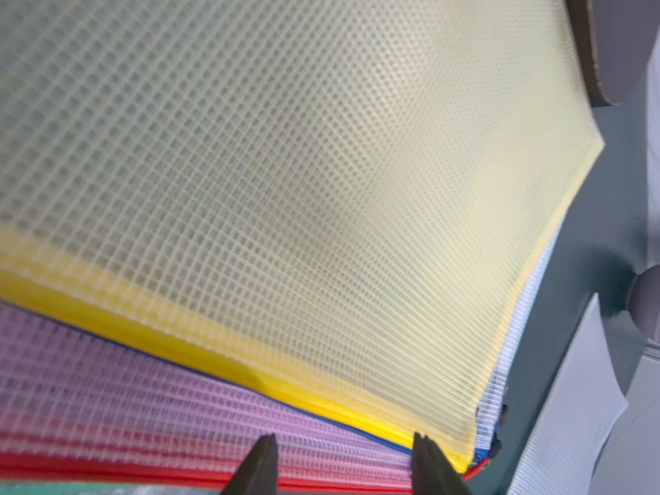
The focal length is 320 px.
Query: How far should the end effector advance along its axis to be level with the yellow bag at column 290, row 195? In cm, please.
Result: 4.3 cm
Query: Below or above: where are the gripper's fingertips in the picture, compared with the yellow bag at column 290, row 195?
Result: below
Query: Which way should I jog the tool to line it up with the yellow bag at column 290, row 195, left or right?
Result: left
